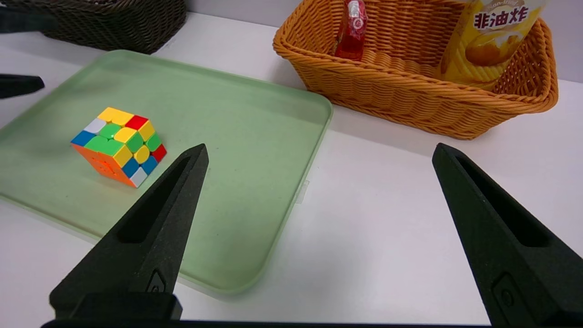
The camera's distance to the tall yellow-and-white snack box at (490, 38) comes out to 0.290 meters.
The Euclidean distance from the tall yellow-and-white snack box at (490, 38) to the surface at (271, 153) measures 0.256 meters.
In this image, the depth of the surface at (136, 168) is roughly 0.314 meters.
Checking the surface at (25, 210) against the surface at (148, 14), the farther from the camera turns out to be the surface at (148, 14).
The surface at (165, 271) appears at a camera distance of 0.084 meters.
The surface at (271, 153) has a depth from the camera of 0.355 meters.
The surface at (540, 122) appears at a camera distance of 0.388 meters.
